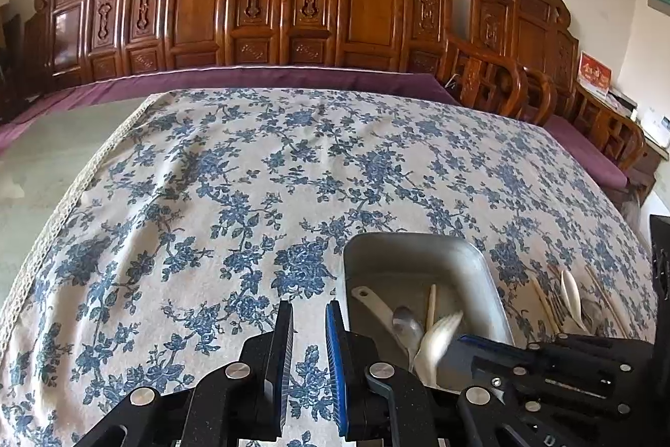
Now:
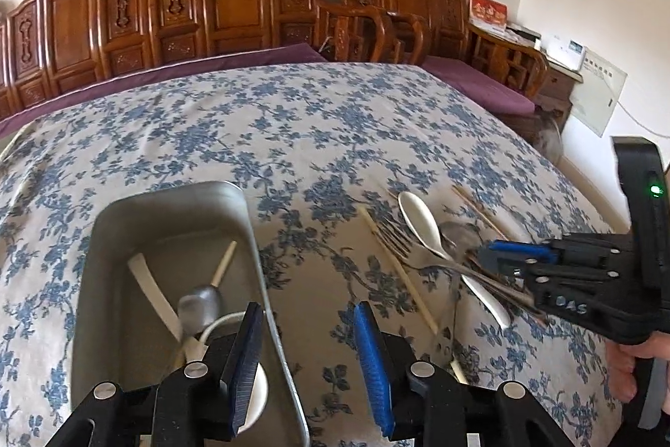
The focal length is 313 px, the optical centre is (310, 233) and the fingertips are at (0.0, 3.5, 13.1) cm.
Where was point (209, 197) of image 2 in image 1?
[442, 249]
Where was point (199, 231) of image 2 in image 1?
[415, 273]
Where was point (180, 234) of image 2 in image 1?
[396, 272]
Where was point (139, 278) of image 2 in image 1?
[374, 309]
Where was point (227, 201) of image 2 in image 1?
[459, 257]
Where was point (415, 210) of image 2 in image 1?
[568, 285]
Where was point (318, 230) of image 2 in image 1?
[505, 290]
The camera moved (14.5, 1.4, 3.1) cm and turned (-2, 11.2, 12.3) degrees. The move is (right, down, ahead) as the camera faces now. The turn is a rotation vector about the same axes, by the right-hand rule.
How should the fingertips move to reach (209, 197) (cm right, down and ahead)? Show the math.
In image 1: (442, 249)
Lens distortion: too large to triangulate
Depth by eye ≈ 23.9 cm
Right of the camera ≈ -8.1 cm
Down from the camera ≈ -2.8 cm
Offset = (right, down, depth) − fingertips = (-8.1, -2.8, 23.9) − (0.0, 3.5, 13.1) = (-8.1, -6.3, 10.8) cm
Between the fingers? no
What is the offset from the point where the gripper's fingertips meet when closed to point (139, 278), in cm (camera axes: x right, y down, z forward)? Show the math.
In image 1: (374, 309)
Lens distortion: too large to triangulate
Depth by eye ≈ 20.2 cm
Right of the camera ≈ -12.4 cm
Down from the camera ≈ 3.3 cm
Offset = (right, down, depth) − fingertips = (-12.4, 3.3, 20.2) − (0.0, 3.5, 13.1) = (-12.4, -0.2, 7.1) cm
Between the fingers? no
